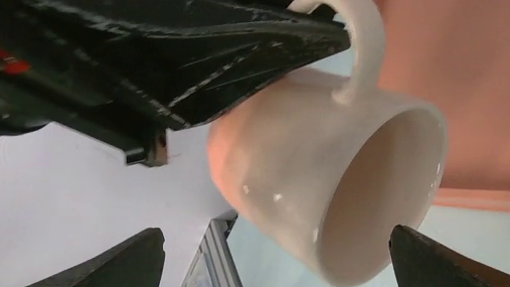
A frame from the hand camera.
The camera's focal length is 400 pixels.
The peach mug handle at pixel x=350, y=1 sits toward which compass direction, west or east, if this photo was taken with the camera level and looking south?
west
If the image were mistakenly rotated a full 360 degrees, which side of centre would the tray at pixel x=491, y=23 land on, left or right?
right
